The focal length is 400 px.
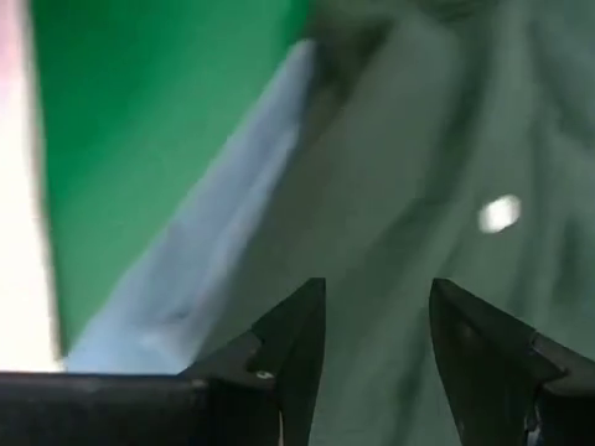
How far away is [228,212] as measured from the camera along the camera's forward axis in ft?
0.734

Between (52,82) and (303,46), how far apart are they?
0.490 ft

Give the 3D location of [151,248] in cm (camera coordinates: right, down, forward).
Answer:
(-7.6, 1.4, 21.8)

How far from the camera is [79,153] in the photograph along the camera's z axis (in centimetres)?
22.4

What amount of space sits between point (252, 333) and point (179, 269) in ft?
0.489

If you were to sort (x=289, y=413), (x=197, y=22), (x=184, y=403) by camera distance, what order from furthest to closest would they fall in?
(x=197, y=22)
(x=289, y=413)
(x=184, y=403)

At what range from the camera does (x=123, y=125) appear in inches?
9.20

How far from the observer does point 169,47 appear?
10.00 inches

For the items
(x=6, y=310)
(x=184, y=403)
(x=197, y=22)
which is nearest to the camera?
(x=184, y=403)

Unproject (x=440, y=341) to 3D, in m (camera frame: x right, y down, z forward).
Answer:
(0.034, 0.028, 0.091)

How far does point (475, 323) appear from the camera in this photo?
0.074 metres

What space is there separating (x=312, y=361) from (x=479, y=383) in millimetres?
33

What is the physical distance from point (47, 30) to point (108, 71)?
0.129 feet

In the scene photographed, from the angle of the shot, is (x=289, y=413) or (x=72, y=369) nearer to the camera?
(x=289, y=413)

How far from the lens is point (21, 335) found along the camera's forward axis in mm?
192

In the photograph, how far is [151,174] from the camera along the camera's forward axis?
230 millimetres

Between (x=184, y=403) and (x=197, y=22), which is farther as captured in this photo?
(x=197, y=22)

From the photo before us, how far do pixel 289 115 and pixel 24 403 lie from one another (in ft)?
0.747

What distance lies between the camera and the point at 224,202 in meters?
0.226

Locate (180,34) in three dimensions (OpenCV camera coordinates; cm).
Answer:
(-7.3, -11.9, 25.9)

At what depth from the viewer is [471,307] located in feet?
0.269

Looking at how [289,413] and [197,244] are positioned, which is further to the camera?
[197,244]

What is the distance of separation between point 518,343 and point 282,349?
40 millimetres
